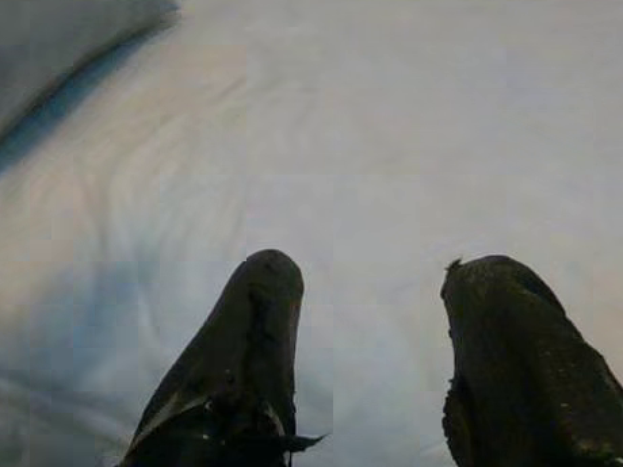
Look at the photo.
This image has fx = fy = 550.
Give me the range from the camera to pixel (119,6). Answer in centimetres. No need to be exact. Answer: 52cm.
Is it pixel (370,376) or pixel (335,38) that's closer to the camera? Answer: Pixel (370,376).
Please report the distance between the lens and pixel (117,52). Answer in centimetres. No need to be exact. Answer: 54cm.
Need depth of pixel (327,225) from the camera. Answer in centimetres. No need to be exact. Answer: 35cm.
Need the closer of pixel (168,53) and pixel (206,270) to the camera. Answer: Pixel (206,270).
